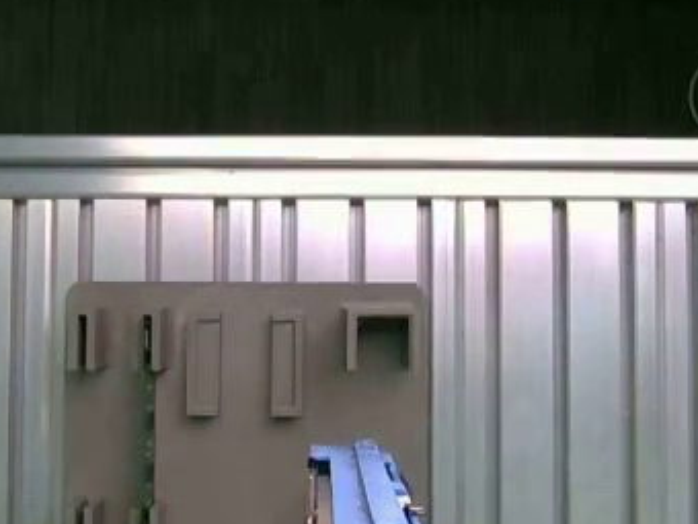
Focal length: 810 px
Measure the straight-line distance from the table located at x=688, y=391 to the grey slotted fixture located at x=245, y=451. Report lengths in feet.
Looks like 0.9 ft.
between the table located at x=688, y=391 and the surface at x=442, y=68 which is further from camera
The farther one is the surface at x=442, y=68.
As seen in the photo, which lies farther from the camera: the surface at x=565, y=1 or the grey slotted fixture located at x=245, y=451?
Probably the surface at x=565, y=1.
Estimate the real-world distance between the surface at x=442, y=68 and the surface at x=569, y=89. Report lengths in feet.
Roughly 0.7 ft.
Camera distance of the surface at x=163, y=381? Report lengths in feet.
That's 1.5 ft.
